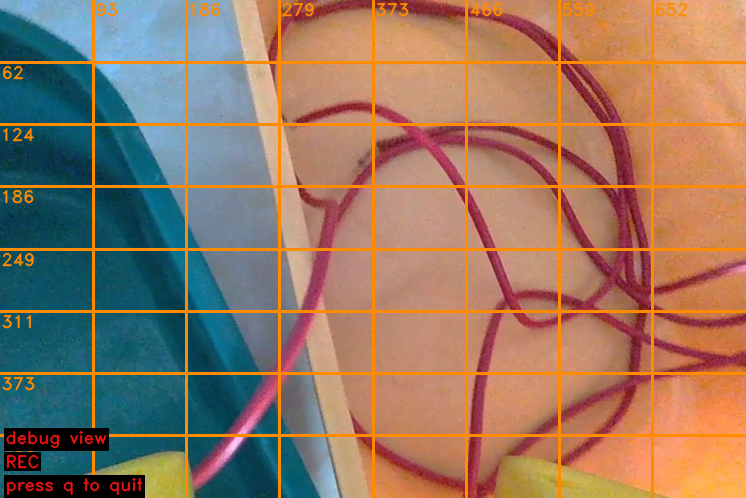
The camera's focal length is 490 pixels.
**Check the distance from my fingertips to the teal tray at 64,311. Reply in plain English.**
The teal tray at 64,311 sits 11.1 cm from the gripper's fingertips.

